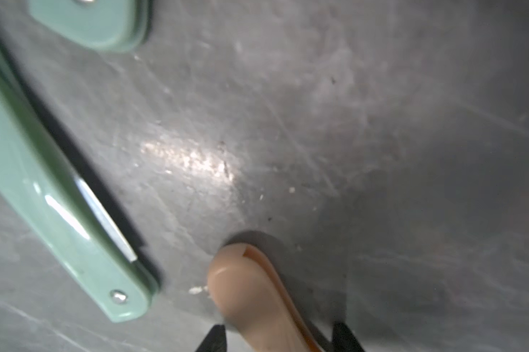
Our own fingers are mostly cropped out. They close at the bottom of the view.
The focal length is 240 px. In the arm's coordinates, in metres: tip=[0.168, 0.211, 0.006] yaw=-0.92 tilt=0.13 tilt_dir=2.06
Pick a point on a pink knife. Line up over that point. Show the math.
Pink knife: at (251, 300)
Going straight down, the gripper lands at: (271, 338)
Error right in the picture ≈ -0.006 m
Error up in the picture ≈ 0.023 m
Picture right, in the arm's axes = (cos(yaw), sin(yaw)) = (cos(-0.92), sin(-0.92)) = (0.606, -0.796)
Picture up, in the arm's axes = (-sin(yaw), cos(yaw)) = (0.796, 0.606)
Move = error right · picture right + error up · picture up = -0.006 · (0.606, -0.796) + 0.023 · (0.796, 0.606) = (0.015, 0.019) m
Target = tip + move = (0.168, 0.211) + (0.015, 0.019) = (0.183, 0.230) m
Distance to move = √(0.015² + 0.019²) = 0.024 m
Lined up before the move (within 0.02 m)? 0.024 ≥ 0.02, so no
